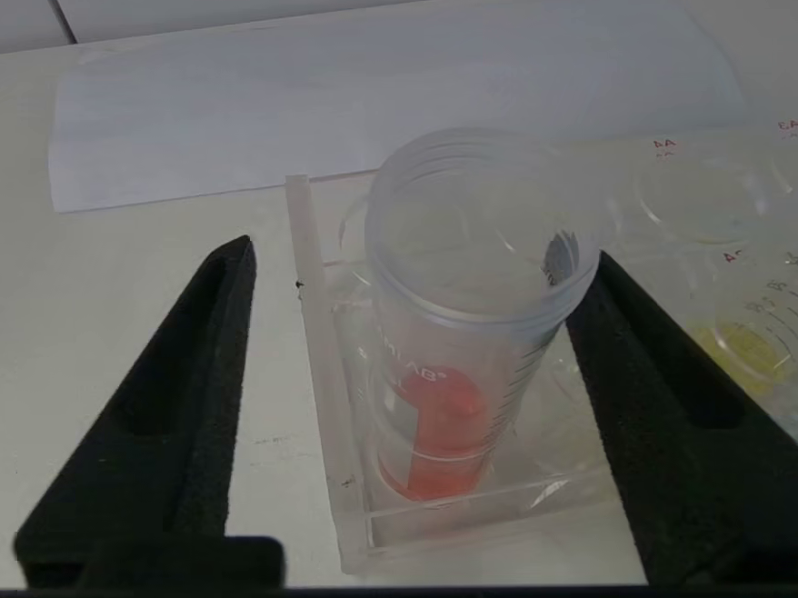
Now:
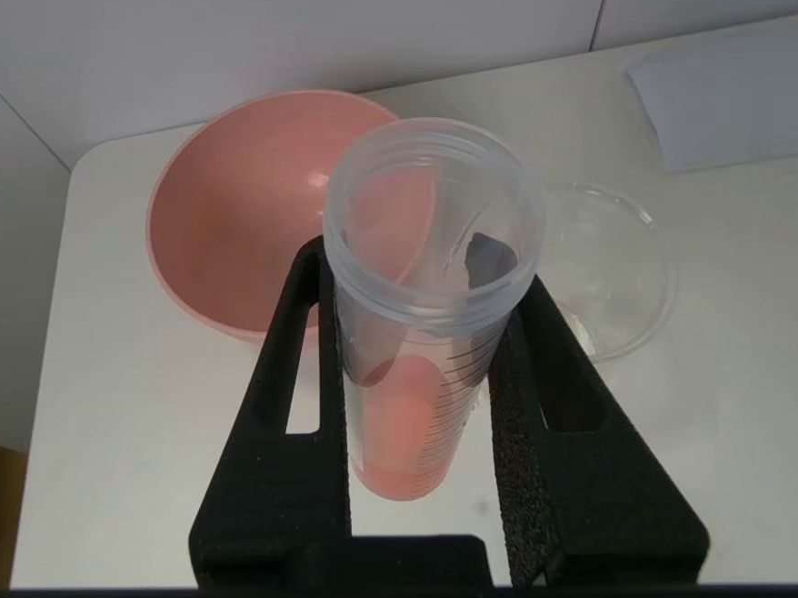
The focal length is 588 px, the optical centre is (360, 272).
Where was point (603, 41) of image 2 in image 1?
[84, 34]
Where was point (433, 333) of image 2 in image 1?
moved
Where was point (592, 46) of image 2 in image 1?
[73, 38]
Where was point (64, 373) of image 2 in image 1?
out of view
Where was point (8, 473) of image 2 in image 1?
out of view
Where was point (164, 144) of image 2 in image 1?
out of view
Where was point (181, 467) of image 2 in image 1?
out of view
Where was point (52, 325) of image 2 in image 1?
out of view
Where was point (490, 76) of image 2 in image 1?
out of view
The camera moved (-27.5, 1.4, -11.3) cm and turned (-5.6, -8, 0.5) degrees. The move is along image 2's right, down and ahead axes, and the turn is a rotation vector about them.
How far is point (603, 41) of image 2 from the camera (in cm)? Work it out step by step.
Same point in image 1: (84, 34)
Lens distortion: small
With the camera's turn undone = (84, 34) rotated by (5.6, 8, -0.5) degrees = (167, -18)
Shift in x = 167 − 603 = -436 px
Pixels from centre = 167 − 360 = -193 px
Depth = (focal length × move right − pixels from centre × move ahead) / shift = (588 × (-27.5) − (-193) × (-11.3)) / (-436) = (-16170 − 2180.9) / (-436) = -18350.9 / (-436) = 42.1 cm
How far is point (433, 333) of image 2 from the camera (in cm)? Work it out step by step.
Same point in image 1: it moved, so can't triangulate
Depth ≈ 9.4 cm
